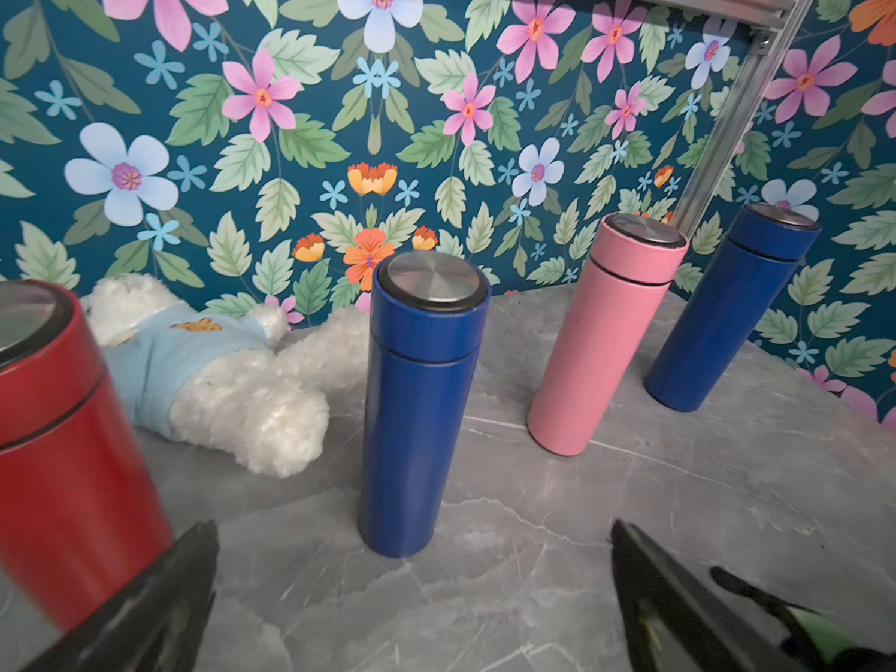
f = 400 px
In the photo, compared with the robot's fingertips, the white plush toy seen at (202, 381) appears higher.
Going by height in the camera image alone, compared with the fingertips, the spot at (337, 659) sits lower.
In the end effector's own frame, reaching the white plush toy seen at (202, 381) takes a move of 16.7cm to the left, 9.3cm down and 19.2cm forward.
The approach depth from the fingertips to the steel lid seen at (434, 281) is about 13.1cm.
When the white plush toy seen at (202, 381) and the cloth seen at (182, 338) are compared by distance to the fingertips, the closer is the white plush toy.
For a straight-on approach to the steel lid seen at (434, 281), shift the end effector 0.6cm to the right and 0.9cm up.
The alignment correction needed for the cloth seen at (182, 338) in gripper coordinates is 19.8cm to the left and 7.8cm down.
